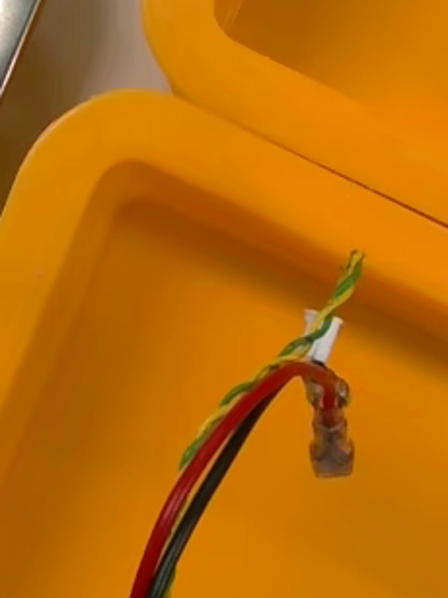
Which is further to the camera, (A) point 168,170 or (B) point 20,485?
(B) point 20,485

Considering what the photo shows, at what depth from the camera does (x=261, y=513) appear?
244mm

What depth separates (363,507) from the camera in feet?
0.81

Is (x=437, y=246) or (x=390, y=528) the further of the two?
(x=390, y=528)

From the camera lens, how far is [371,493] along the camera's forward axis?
0.25 meters

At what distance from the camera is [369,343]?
242 mm

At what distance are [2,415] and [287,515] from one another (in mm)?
111

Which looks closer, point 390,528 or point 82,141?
point 82,141

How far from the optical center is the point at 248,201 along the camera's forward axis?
171 millimetres

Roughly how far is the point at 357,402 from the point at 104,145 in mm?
121

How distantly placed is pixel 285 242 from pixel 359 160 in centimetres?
2.3

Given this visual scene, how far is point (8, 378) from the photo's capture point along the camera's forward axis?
169 mm

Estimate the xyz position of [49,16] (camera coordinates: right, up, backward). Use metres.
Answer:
(-0.052, 0.083, -0.229)

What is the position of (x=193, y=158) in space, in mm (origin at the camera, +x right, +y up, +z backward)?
(-7, 30, -168)

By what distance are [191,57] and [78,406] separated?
0.379ft

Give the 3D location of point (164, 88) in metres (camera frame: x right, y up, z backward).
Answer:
(-0.018, 0.062, -0.233)

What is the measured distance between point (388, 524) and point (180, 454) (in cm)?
7.1

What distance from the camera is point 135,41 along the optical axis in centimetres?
23.1

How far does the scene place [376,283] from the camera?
18.2 cm

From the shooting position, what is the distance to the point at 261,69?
0.553 feet

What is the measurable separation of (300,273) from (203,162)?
7.8 cm
